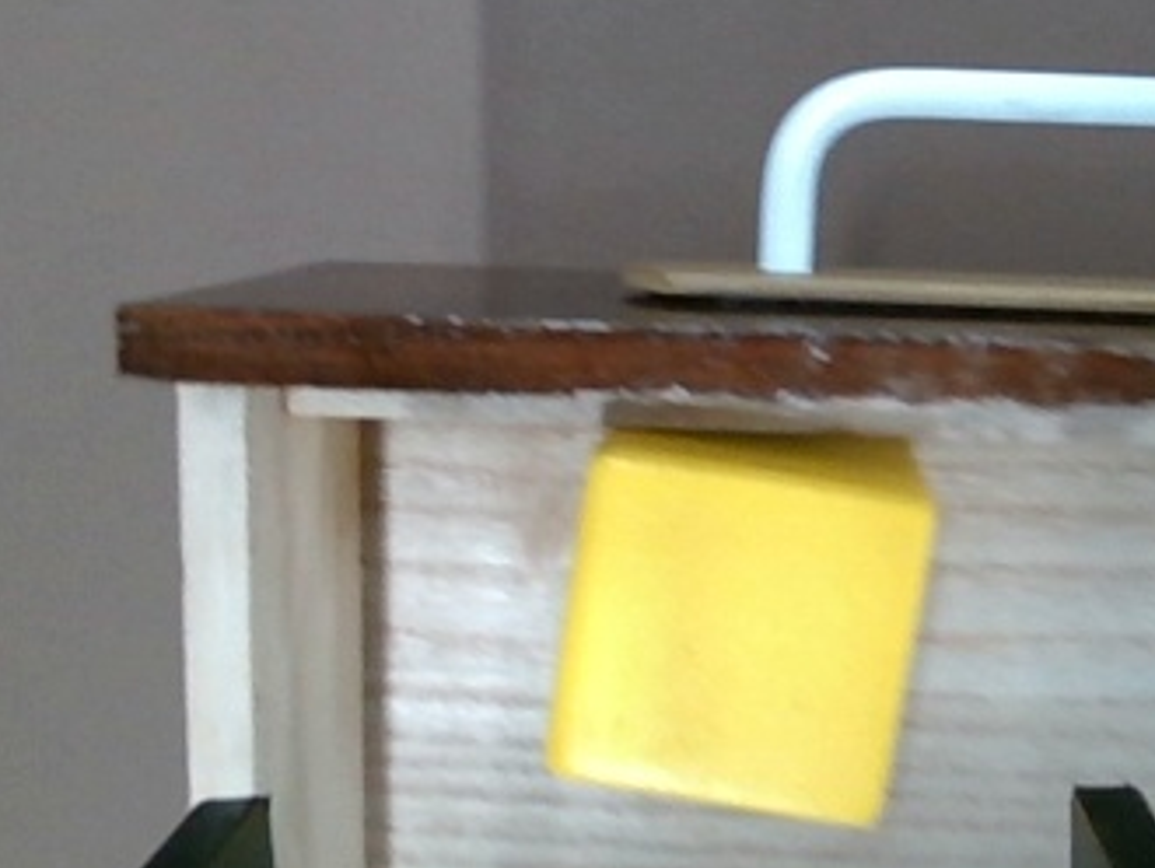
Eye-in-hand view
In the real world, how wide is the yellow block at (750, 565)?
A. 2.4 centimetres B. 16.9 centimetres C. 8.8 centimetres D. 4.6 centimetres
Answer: D. 4.6 centimetres
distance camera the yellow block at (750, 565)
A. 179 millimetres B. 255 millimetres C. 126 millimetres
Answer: A. 179 millimetres
